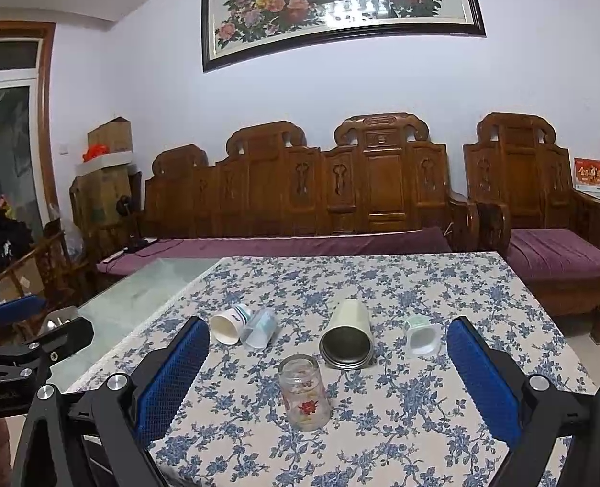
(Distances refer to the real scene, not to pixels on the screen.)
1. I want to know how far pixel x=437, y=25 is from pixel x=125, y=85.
2.44 meters
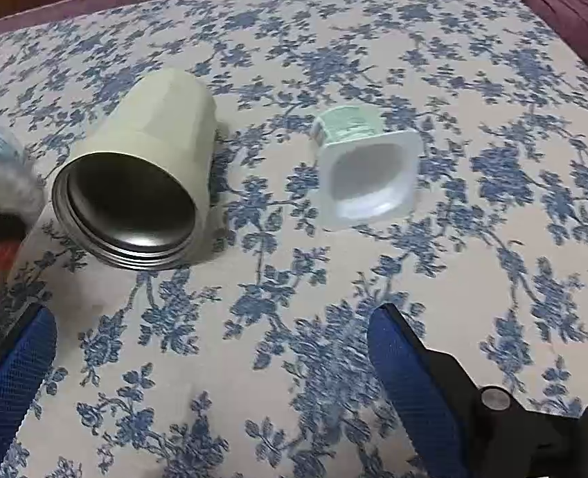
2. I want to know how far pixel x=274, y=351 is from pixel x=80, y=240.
0.13 meters
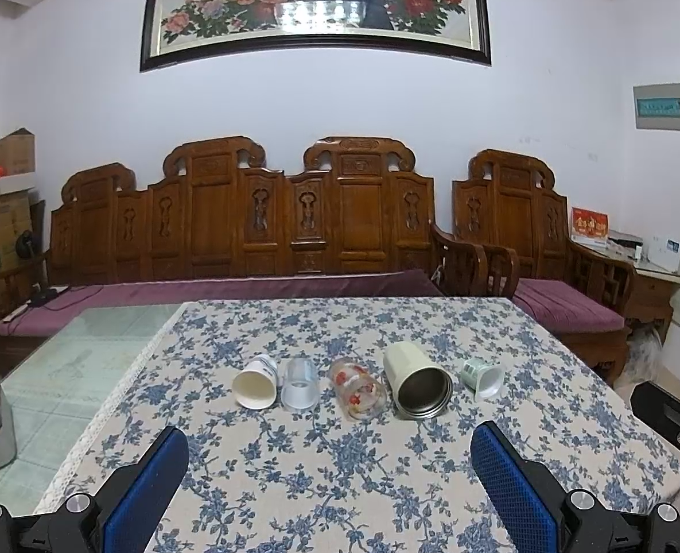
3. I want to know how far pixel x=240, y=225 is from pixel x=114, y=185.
0.78 meters
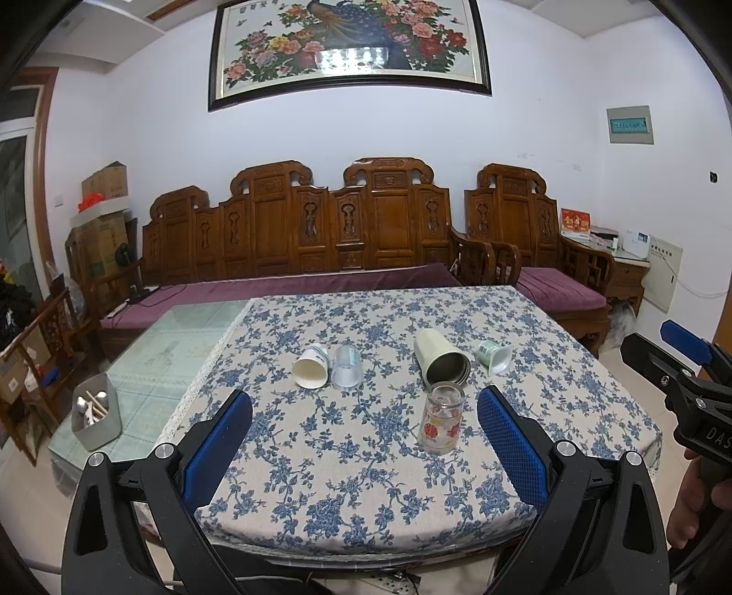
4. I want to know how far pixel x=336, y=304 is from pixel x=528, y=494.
0.85 meters
